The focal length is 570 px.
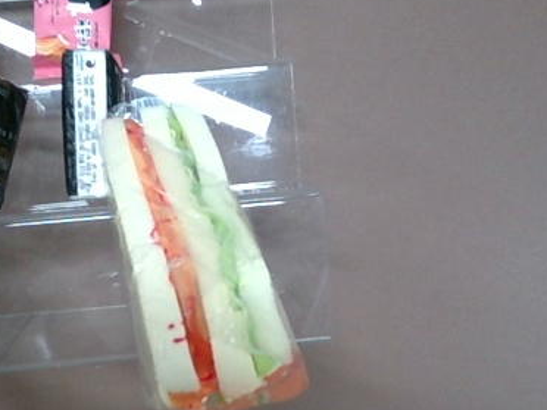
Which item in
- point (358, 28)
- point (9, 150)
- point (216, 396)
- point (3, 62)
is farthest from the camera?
point (358, 28)

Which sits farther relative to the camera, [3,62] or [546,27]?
[546,27]

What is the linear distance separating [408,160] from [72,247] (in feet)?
0.863

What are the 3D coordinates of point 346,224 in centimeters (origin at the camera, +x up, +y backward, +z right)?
(-1.6, -44.4, 5.4)

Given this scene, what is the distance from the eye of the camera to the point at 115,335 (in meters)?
0.417

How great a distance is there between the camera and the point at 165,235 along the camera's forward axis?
212mm

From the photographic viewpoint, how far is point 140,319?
192mm

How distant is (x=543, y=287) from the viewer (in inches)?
18.33

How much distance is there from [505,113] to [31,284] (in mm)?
384

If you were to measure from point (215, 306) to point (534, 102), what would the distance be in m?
0.367

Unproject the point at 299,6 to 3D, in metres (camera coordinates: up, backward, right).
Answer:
(0.146, -0.441, 0.017)

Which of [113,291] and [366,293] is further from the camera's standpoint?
[366,293]

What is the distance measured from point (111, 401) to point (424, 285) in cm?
26.0

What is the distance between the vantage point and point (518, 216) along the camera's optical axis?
463 millimetres

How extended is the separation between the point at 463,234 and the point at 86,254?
0.291 meters

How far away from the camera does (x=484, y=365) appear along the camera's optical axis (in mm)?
458

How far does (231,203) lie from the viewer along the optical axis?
230 millimetres

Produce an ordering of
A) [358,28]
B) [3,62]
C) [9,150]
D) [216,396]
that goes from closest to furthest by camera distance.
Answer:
[216,396] → [9,150] → [3,62] → [358,28]

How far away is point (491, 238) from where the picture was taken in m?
0.460

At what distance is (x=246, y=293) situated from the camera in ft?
0.654

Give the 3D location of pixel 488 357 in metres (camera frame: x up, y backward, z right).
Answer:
(-0.122, -0.459, 0.169)

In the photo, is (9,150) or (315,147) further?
(315,147)
